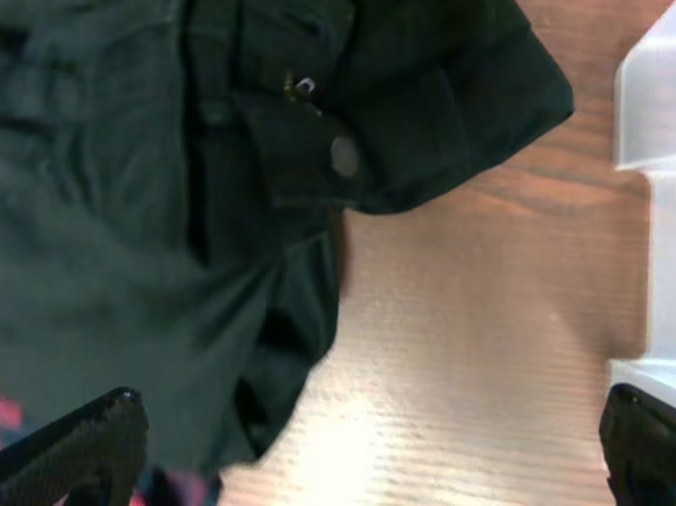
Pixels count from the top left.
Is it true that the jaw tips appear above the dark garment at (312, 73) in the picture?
No.
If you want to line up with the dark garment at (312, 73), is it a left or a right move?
Left.
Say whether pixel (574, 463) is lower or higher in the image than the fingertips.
Lower.
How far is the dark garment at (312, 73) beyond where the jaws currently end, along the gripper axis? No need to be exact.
Around 15 centimeters.
